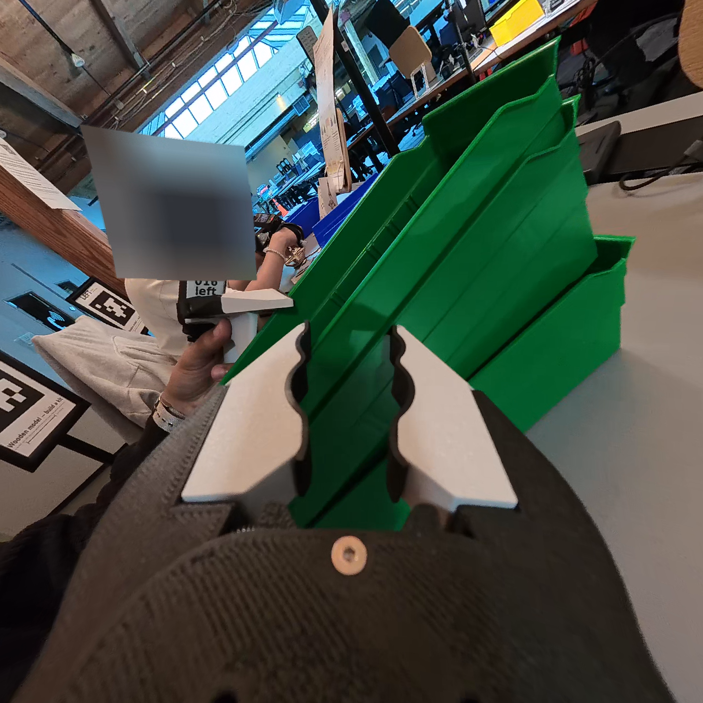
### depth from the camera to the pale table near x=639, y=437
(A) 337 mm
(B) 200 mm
B

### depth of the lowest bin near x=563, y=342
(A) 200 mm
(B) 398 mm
A

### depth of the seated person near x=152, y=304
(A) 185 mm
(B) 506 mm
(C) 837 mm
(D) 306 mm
C

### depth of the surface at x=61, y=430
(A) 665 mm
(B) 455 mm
A

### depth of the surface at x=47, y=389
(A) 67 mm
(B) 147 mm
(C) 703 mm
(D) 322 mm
C

